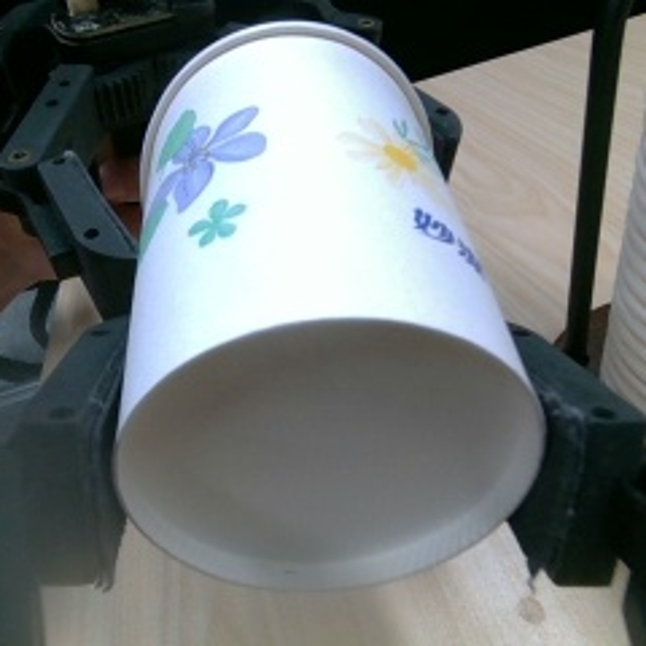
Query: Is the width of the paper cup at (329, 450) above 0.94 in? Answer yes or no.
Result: Yes.
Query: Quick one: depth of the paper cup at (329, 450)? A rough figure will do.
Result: Close to 6 cm.
